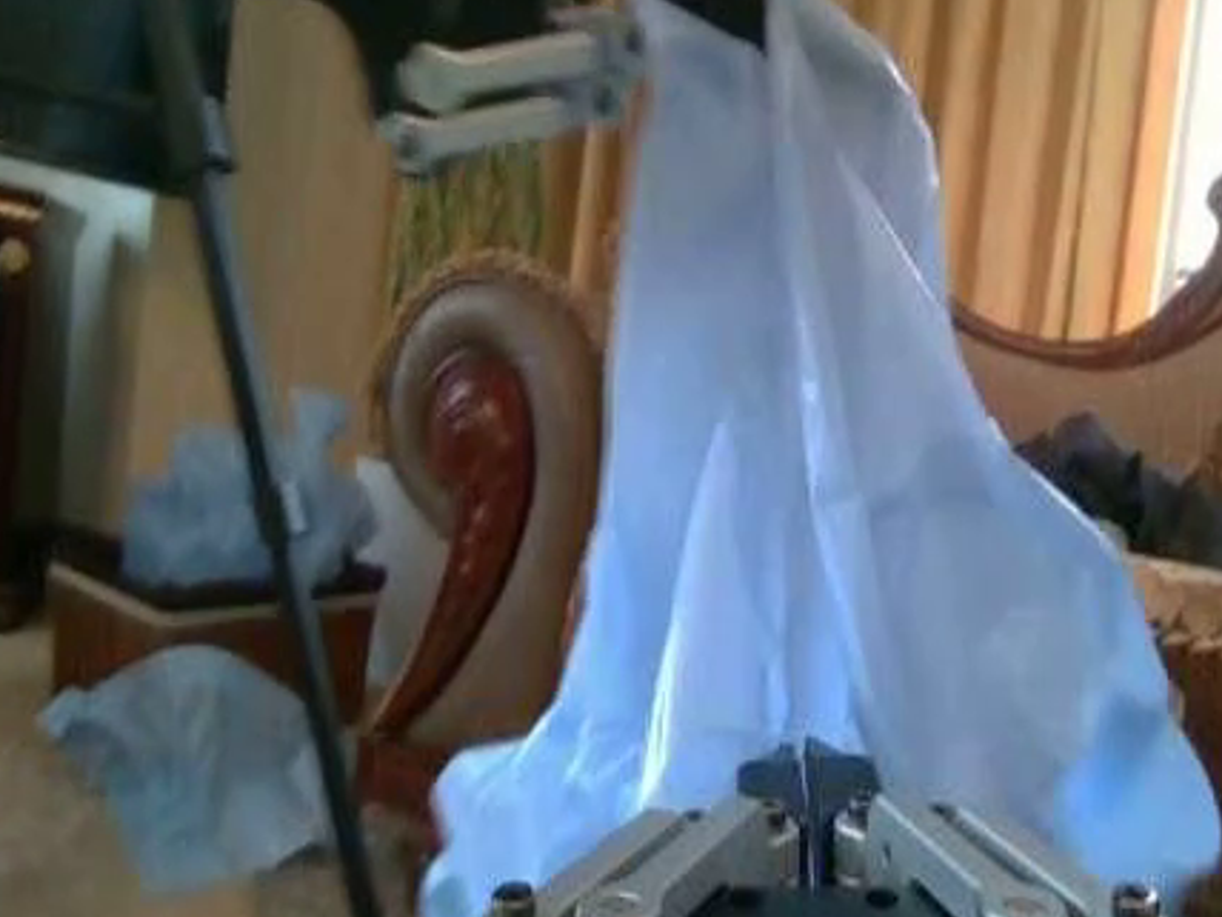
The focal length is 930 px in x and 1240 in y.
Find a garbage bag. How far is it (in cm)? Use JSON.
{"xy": [198, 755], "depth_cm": 124.0}
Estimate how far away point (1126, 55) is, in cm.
228.3
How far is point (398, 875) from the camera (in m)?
1.168
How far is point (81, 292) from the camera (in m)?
2.054
